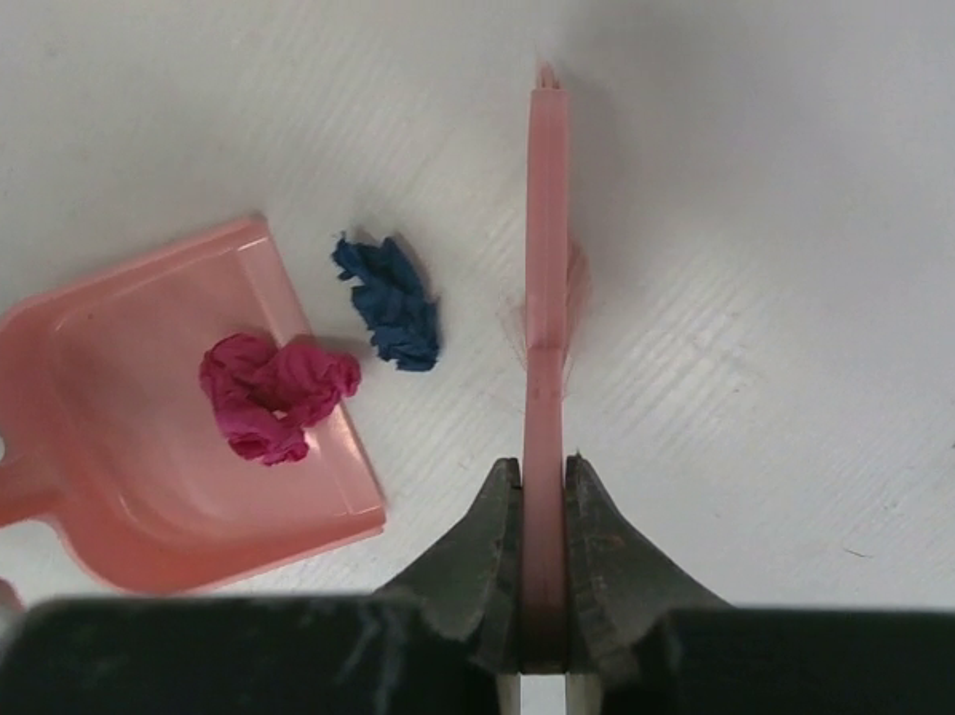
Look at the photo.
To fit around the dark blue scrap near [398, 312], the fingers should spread 27 millimetres.
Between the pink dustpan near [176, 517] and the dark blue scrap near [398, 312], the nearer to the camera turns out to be the dark blue scrap.
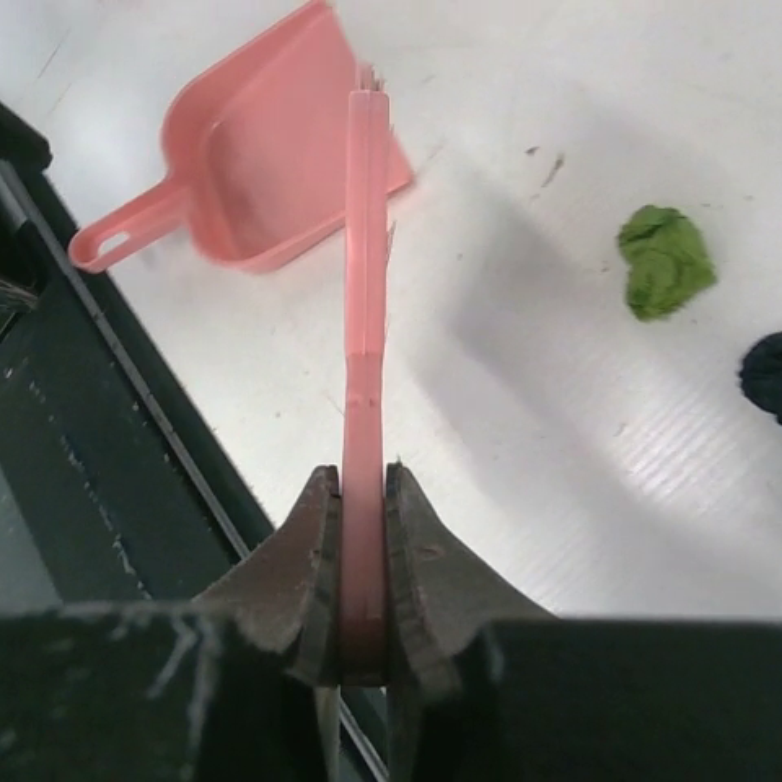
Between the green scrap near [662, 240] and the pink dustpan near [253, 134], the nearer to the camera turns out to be the green scrap.
